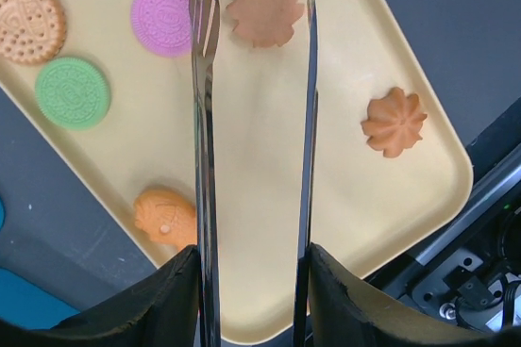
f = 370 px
Query: For someone behind the camera facing the same way, is the tray at [377, 205] on their right-hand side? Format: JSON
Result: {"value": "yes"}
Query: Is the left half of the image free of the part of the tray at [377, 205]? Format: JSON
Result: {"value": "yes"}
